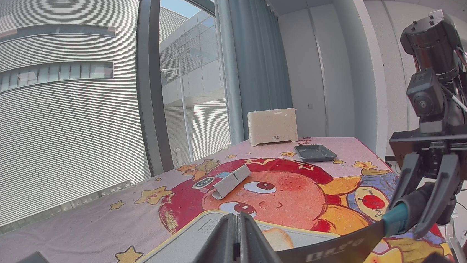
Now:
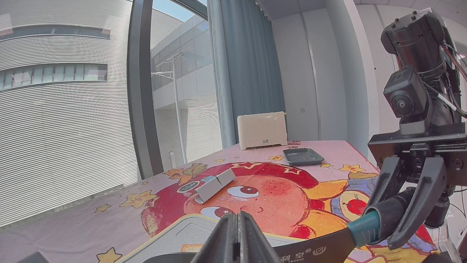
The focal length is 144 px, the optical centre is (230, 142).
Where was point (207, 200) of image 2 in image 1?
[225, 196]
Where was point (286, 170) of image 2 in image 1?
[300, 166]
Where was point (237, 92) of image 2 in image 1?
[246, 89]
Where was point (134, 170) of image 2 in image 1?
[141, 166]
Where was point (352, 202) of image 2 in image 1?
[367, 197]
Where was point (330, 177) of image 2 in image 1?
[343, 173]
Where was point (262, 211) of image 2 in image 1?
[281, 206]
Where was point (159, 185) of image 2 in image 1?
[173, 181]
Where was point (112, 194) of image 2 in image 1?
[125, 191]
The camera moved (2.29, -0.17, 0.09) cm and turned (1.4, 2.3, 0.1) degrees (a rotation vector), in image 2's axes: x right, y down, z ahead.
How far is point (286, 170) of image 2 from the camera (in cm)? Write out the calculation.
In image 1: (300, 166)
Lens distortion: small
Corrected for the turn = (300, 166) rotated by (-1.4, -2.3, -0.1) degrees = (293, 169)
Shift in x = 293 - 286 = 7 px, too small to triangulate
Estimated depth ≈ 35.7 cm
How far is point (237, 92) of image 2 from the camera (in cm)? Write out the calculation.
In image 1: (246, 89)
Lens distortion: small
Corrected for the turn = (246, 89) rotated by (-1.4, -2.3, -0.1) degrees = (240, 93)
Shift in x = 240 - 237 = 3 px, too small to triangulate
Estimated depth ≈ 109.9 cm
